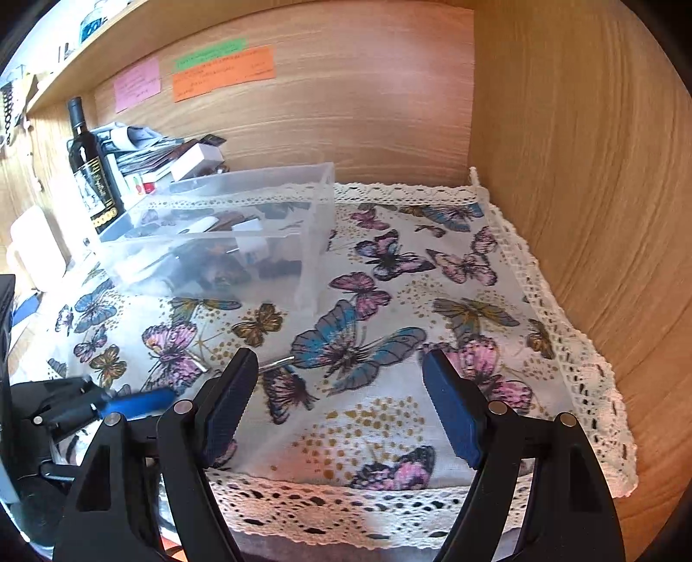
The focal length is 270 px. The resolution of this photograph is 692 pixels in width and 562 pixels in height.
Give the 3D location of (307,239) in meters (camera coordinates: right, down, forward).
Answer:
(-0.021, -0.031, 0.172)

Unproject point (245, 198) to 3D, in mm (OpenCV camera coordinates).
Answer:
(-143, -134, 373)

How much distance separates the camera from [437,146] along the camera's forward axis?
369mm

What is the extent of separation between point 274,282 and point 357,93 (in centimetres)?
32.9

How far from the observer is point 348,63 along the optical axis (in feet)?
0.98

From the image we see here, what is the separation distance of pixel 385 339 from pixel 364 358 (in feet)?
0.07

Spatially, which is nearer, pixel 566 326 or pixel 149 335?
pixel 566 326

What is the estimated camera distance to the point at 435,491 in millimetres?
102

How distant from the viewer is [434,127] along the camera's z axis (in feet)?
1.14

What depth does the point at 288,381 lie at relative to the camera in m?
0.17

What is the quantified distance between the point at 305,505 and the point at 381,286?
0.18 metres

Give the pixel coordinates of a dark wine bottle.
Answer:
(88, 164)

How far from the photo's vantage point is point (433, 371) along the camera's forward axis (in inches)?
3.90

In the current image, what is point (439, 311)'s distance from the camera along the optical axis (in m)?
0.18

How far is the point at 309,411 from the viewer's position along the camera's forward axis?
0.448 feet

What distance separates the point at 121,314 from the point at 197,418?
24.0 cm

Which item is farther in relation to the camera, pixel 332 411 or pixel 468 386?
pixel 332 411

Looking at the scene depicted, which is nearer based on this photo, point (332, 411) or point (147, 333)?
point (332, 411)

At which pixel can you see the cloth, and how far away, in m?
(389, 281), 0.237 m
